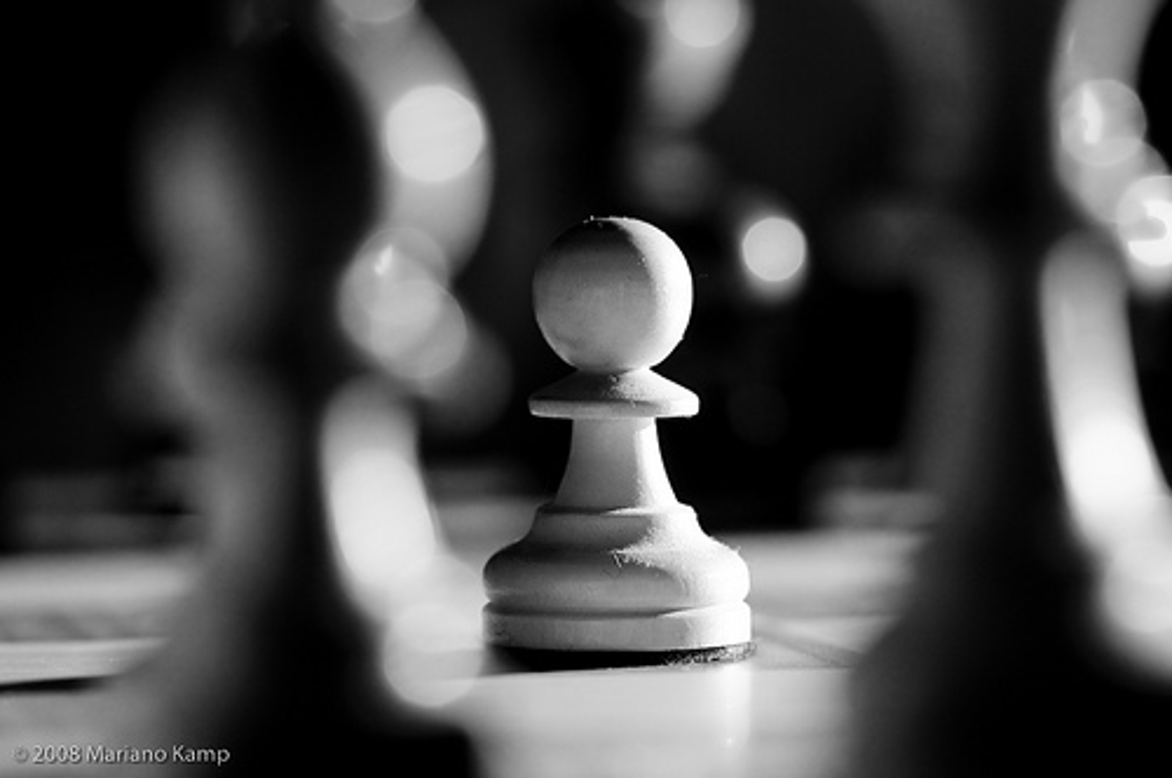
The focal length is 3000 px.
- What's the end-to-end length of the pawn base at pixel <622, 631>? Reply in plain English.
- I make the pawn base at pixel <622, 631> about 0.029 metres.
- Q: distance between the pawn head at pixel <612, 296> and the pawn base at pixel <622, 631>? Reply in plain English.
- Around 0.036 metres, point to point.
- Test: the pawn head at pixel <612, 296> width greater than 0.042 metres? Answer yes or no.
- No.
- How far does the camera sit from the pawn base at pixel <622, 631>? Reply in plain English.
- It's 0.325 metres away.
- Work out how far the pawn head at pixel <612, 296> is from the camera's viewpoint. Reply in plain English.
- Approximately 0.325 metres.
